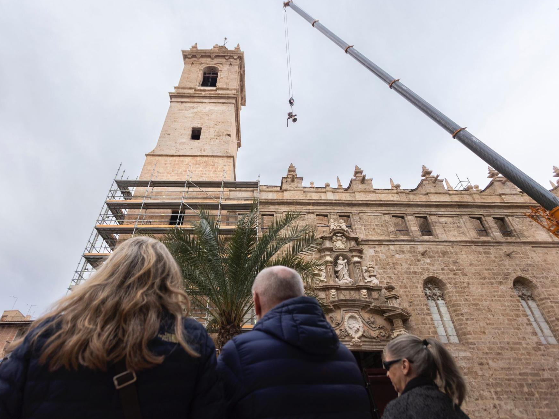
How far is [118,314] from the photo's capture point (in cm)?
142

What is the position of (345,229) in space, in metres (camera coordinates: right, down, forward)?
(2.78, 0.86, 14.23)

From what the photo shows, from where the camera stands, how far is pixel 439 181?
57.8 ft

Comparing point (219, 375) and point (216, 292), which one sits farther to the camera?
point (216, 292)

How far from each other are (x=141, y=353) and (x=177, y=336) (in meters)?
0.16

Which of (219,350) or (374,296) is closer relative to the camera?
(219,350)

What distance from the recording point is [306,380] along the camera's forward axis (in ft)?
5.63

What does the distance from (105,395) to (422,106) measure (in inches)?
670

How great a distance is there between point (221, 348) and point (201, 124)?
14.4 metres

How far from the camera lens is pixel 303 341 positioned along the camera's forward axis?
1.73m

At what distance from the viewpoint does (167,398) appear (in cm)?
137

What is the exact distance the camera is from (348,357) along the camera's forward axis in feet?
6.55

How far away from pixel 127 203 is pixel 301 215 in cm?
762

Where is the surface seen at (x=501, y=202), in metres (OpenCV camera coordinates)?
(10.68, -0.35, 16.55)

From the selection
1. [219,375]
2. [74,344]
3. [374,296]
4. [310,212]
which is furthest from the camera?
[310,212]

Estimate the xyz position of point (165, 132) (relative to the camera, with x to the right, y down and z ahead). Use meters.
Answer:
(-6.48, -4.39, 18.94)

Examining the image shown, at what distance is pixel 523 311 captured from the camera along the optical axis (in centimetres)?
1319

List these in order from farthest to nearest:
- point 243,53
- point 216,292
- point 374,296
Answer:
point 243,53 → point 374,296 → point 216,292

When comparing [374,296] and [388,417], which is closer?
[388,417]

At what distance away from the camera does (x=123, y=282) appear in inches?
61.3

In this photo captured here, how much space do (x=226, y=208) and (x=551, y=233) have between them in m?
14.5

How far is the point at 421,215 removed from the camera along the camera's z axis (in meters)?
15.9

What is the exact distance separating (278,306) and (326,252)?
11.9 metres
